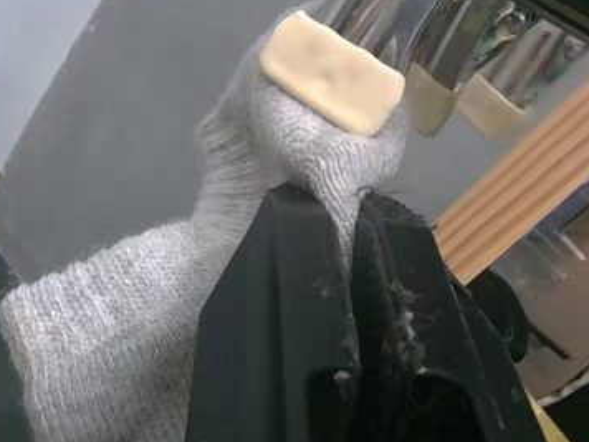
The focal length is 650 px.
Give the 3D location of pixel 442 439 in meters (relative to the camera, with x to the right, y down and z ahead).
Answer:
(0.014, 0.021, 0.065)

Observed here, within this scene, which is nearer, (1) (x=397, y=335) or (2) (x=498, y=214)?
(1) (x=397, y=335)

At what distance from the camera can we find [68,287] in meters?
0.104

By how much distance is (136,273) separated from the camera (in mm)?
106

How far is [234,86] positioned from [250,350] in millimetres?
51

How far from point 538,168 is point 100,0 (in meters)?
0.676

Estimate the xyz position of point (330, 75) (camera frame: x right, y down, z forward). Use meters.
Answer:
(0.005, -0.022, 0.096)

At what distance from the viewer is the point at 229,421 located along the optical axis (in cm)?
6.2

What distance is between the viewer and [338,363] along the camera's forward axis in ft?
0.216

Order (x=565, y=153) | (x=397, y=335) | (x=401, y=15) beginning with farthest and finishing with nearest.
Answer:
(x=565, y=153), (x=401, y=15), (x=397, y=335)

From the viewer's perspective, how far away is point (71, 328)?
0.100 meters

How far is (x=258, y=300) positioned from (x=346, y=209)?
2.7cm

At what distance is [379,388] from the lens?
70 mm

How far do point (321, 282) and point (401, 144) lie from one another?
0.039m

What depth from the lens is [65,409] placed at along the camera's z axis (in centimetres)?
9.7

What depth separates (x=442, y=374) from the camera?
0.215ft

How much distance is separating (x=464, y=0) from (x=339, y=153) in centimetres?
3.1

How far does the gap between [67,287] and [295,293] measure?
4.9cm

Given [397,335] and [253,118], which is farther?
[253,118]

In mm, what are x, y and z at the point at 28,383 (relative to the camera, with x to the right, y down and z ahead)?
(-40, 24, 98)

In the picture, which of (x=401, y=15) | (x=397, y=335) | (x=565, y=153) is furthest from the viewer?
(x=565, y=153)

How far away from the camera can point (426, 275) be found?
3.04 inches

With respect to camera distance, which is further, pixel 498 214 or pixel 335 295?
pixel 498 214
